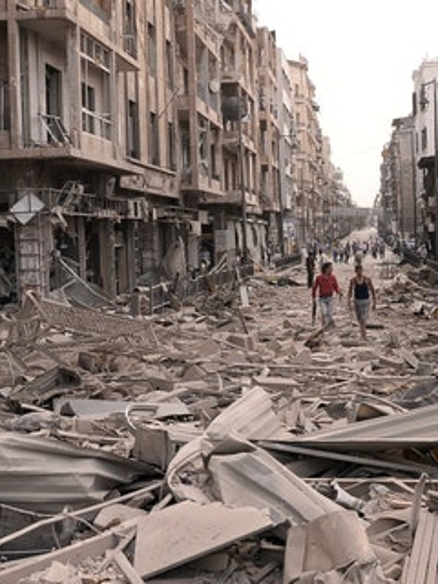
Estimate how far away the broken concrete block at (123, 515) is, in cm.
649.6
